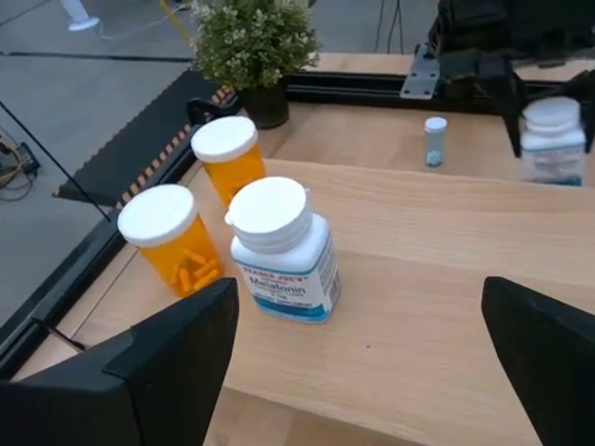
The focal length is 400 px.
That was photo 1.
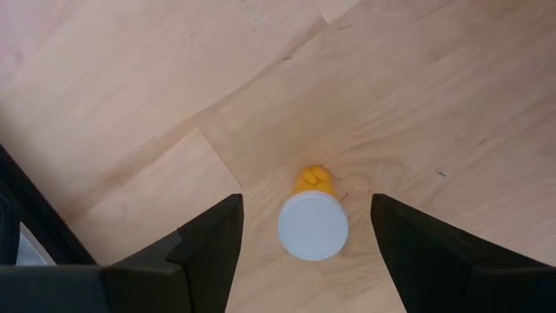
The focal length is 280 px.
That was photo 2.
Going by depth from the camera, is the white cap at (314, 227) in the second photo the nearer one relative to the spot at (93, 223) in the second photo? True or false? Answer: True
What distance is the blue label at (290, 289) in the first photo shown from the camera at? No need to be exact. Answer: Around 218 mm.
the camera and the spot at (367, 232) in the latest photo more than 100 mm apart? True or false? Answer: True
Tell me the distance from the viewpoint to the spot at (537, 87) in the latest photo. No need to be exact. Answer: Roughly 143 mm from the viewpoint.
